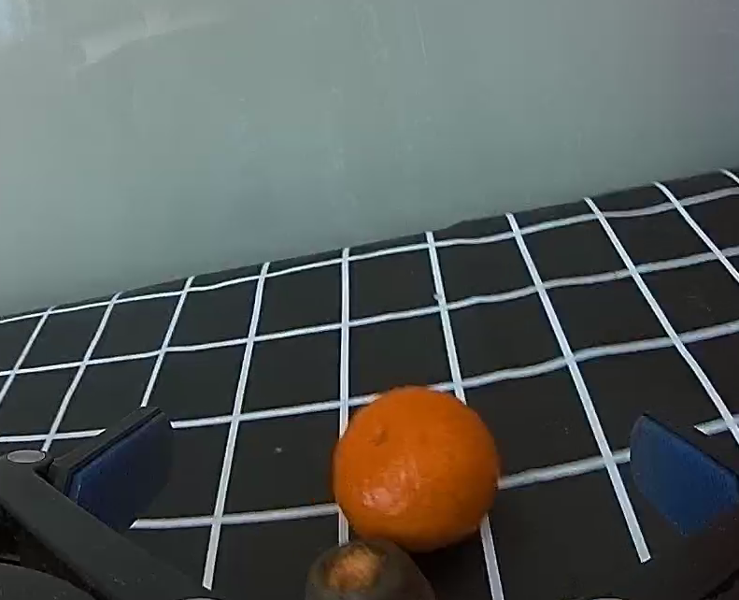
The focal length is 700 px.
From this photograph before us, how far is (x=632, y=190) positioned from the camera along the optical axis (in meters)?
0.31

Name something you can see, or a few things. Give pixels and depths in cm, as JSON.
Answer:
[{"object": "checked worktop", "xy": [733, 348], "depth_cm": 20.7}]

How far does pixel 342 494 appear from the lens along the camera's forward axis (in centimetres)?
16.3

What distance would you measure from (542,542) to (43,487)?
124mm

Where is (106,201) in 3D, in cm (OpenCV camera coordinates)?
(-13.8, -5.0, 34.6)

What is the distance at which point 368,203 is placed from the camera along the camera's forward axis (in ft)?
1.14

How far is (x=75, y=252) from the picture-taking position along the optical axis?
36.0cm

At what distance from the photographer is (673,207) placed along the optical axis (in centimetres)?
28.8

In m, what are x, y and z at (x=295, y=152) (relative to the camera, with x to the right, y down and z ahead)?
(-0.036, -0.071, 0.335)

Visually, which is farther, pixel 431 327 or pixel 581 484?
pixel 431 327

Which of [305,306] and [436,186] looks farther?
[436,186]

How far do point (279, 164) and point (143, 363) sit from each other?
0.12m

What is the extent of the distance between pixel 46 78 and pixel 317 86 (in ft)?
0.46

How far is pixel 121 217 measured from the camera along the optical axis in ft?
1.15

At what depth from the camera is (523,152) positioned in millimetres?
336

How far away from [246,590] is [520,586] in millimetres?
71

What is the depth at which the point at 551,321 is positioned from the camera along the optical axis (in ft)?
0.80

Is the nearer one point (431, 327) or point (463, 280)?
point (431, 327)
